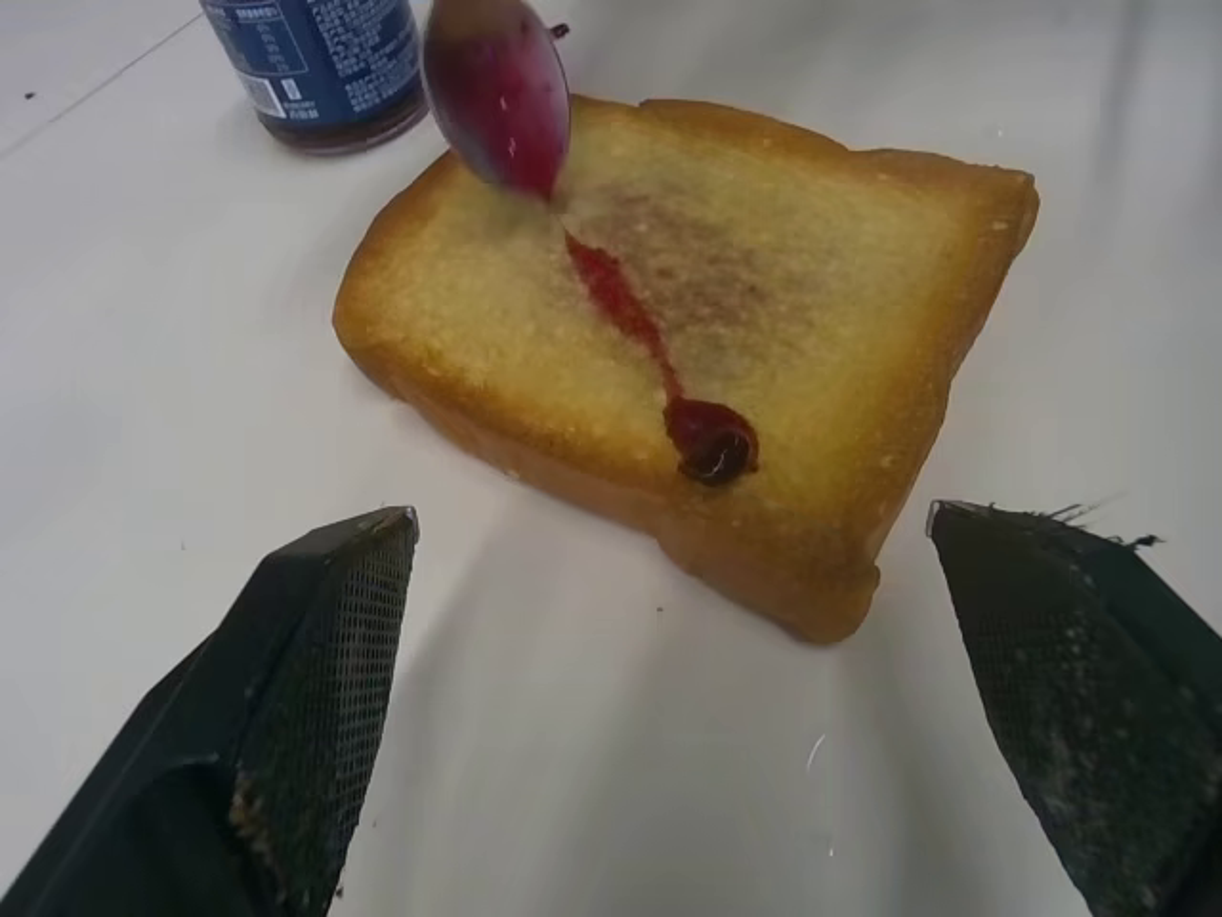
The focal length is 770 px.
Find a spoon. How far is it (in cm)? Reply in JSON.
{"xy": [493, 75], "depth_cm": 14.1}
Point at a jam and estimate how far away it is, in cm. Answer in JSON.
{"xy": [715, 440], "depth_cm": 13.2}
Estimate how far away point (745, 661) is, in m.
0.13
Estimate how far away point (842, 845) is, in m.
0.12
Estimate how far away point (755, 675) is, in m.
0.13
